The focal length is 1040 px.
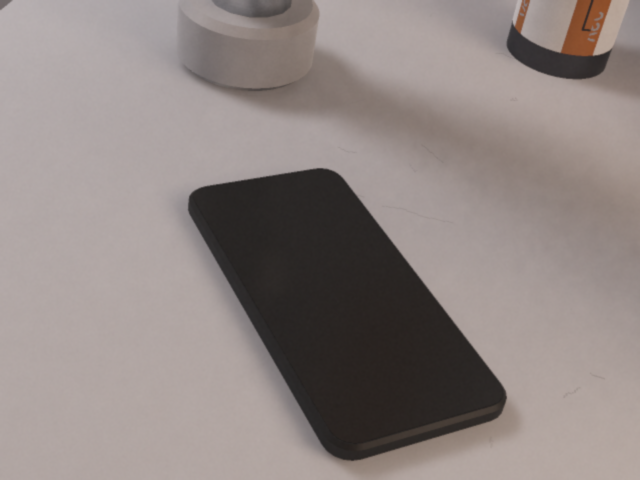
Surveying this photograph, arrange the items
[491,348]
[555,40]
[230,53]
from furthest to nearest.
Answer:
[555,40] > [230,53] > [491,348]

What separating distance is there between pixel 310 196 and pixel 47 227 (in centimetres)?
11.0

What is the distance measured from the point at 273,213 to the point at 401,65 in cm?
16.8

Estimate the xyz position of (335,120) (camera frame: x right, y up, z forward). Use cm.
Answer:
(0.8, 5.9, 51.0)

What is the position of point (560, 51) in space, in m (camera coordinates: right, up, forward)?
(0.132, 0.103, 0.568)

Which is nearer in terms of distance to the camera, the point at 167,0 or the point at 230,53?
the point at 230,53

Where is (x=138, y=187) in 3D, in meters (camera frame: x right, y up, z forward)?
(-0.078, 0.023, 0.446)

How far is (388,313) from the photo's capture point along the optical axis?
0.394 meters

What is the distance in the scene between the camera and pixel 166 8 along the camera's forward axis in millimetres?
576

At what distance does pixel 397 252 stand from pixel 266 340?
0.075m

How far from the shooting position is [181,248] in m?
0.419

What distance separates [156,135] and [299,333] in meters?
0.146

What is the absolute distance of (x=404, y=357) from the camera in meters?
0.376

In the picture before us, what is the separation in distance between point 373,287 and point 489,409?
0.069 m

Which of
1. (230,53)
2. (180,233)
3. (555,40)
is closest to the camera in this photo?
(180,233)

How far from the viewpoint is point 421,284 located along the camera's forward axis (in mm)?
410

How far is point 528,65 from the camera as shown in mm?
582

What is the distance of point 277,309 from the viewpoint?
387mm

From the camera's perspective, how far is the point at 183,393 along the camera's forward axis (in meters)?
0.359

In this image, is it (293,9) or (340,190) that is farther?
(293,9)

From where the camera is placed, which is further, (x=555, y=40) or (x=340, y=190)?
(x=555, y=40)

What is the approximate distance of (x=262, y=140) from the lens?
0.488 m
